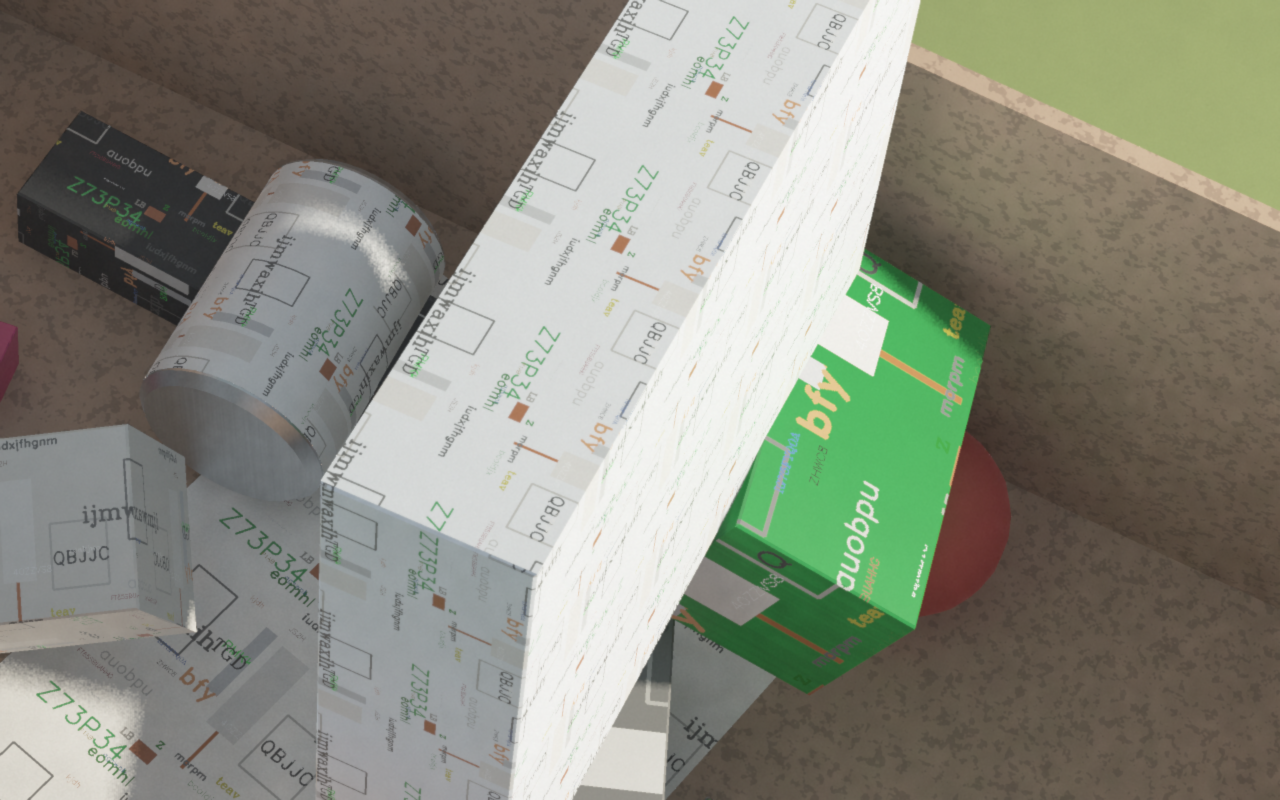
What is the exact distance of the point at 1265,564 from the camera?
1237mm

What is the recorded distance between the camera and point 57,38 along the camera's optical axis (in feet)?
4.269

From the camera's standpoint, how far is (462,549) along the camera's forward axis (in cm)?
81.2

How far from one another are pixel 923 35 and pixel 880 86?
5.123 ft

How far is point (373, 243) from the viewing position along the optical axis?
1.194m

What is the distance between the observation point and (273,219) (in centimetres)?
119.7

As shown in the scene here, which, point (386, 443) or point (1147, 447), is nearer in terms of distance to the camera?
point (386, 443)

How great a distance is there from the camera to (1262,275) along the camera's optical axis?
3.603 feet

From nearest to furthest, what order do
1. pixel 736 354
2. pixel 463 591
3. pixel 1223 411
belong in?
pixel 463 591 → pixel 736 354 → pixel 1223 411

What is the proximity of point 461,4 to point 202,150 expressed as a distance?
166 millimetres

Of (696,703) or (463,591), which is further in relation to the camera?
(696,703)

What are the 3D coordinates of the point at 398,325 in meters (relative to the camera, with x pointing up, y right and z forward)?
(0.027, -0.089, 1.204)

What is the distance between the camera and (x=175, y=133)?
1.288 meters

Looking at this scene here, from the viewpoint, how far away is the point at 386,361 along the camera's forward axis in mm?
1204

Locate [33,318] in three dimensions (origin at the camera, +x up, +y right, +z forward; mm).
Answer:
(31, -229, 1239)

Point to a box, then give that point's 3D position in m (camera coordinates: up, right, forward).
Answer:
[845, 488], at (-0.029, 0.068, 1.083)

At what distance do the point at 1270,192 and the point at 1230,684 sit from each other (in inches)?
53.01

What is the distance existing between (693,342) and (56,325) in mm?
427
